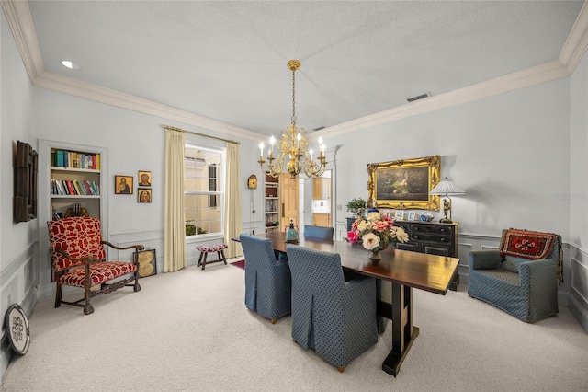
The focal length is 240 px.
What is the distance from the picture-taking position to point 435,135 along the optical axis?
404 cm

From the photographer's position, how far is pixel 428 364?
6.39 feet

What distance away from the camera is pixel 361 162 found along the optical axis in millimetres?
5035

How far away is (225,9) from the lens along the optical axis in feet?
6.93

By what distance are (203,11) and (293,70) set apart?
122 cm

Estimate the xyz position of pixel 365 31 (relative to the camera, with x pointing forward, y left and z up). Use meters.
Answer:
(2.39, -0.71, 1.63)

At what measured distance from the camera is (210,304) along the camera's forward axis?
309 cm

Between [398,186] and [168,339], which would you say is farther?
[398,186]

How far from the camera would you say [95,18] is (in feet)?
7.29

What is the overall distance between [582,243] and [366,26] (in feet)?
10.7

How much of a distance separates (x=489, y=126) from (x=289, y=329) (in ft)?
12.8

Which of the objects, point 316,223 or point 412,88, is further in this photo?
point 316,223

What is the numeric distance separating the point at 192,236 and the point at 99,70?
119 inches

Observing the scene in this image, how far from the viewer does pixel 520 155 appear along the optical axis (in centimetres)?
329

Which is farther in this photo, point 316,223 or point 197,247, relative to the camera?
point 316,223

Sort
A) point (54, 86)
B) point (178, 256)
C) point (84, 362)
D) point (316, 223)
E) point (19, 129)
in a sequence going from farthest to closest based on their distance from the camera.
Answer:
point (316, 223) > point (178, 256) > point (54, 86) > point (19, 129) > point (84, 362)

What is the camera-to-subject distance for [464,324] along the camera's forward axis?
8.37 feet

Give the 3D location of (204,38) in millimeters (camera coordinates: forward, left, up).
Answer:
(2469, 915, 1610)

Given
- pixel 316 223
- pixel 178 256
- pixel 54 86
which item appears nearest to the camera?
pixel 54 86

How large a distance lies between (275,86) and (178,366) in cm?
344

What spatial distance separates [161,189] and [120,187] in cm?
62

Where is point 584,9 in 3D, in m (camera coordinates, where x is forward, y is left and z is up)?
(2.13, -2.57, 1.64)

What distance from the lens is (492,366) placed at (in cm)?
193
